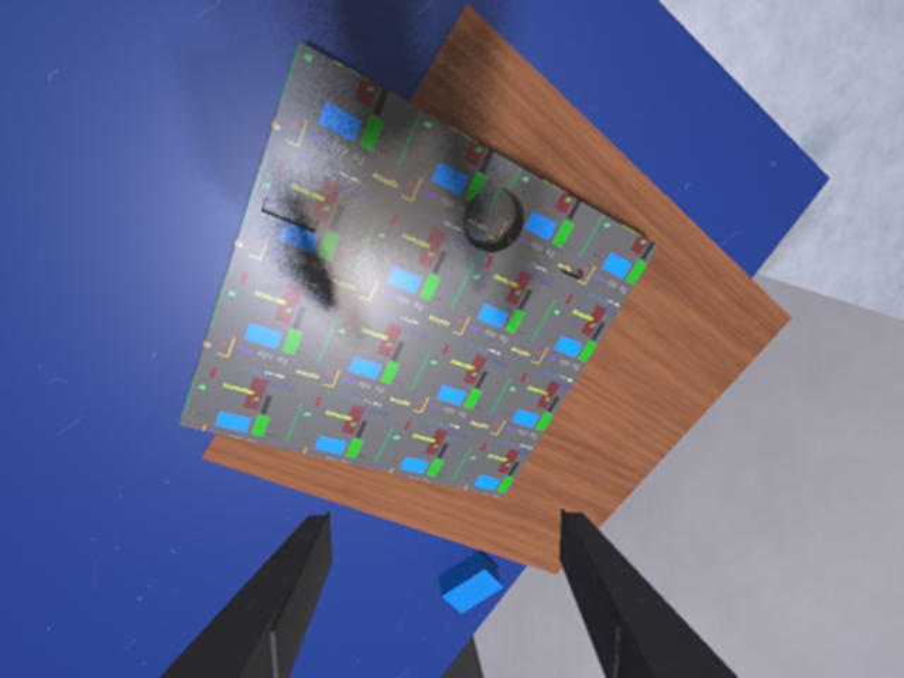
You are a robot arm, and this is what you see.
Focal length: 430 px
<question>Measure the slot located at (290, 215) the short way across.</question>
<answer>around 0.7 cm</answer>
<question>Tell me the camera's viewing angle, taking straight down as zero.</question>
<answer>around 27 degrees</answer>
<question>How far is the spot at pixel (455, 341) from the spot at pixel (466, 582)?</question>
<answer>around 20.1 cm</answer>
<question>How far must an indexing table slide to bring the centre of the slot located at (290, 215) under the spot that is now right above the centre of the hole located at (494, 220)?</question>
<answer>around 9.5 cm</answer>
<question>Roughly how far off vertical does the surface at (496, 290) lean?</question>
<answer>around 90 degrees</answer>
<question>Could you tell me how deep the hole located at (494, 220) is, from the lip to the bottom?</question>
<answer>around 1.4 cm</answer>
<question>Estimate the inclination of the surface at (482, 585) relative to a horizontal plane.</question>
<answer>around 0 degrees</answer>
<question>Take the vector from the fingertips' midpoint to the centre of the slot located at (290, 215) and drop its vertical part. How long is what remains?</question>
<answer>around 8.5 cm</answer>
